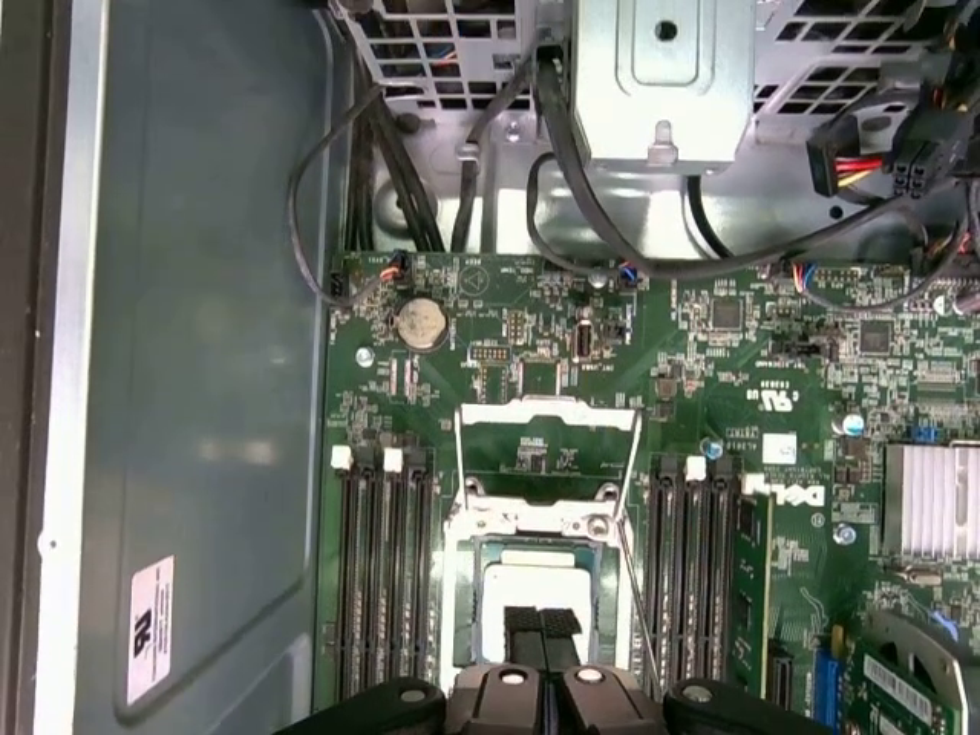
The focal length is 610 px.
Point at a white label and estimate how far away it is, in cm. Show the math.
Position in the image: (150, 627)
Endpoints: (147, 692), (153, 563)
Size in pixels = sqrt((153 - 147)^2 + (692 - 563)^2) = 129 px
Real size: about 3.1 cm
Distance = focal length * real size / size in pixels = 610 * 3.1 / 129 = 14.7 cm
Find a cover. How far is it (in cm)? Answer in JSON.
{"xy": [545, 412], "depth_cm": 24.5}
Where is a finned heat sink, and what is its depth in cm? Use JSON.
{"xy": [928, 499], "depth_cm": 22.7}
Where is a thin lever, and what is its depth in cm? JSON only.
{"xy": [636, 590], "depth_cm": 23.9}
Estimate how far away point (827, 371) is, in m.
0.24
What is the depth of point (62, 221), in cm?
10.5
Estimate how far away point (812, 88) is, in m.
0.23
